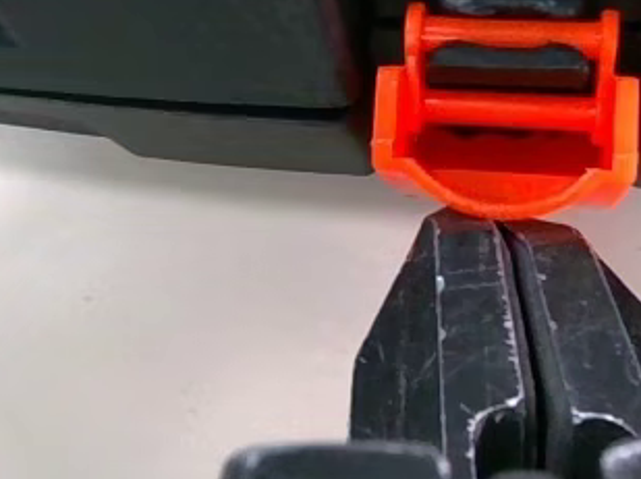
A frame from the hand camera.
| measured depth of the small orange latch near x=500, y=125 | 8.2 centimeters. |
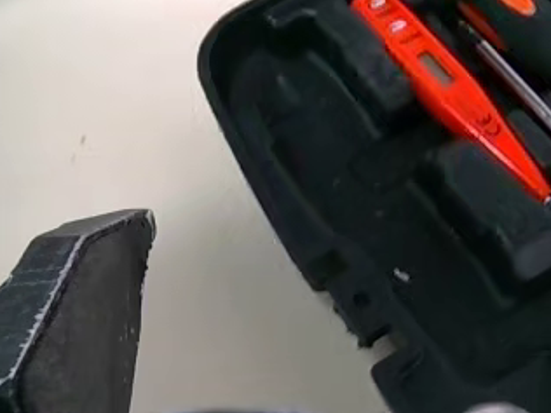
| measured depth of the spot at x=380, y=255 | 21.6 centimeters. |
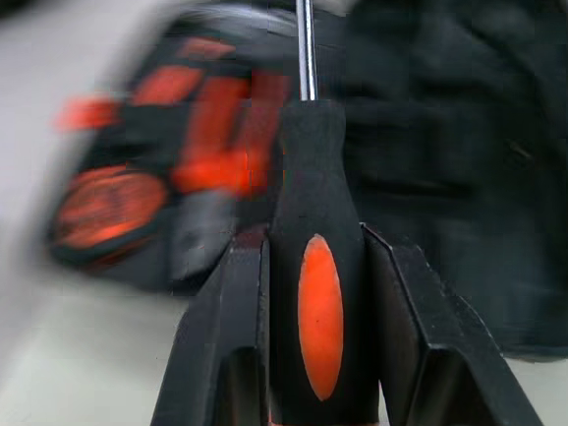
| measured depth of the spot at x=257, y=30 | 26.9 centimeters. |
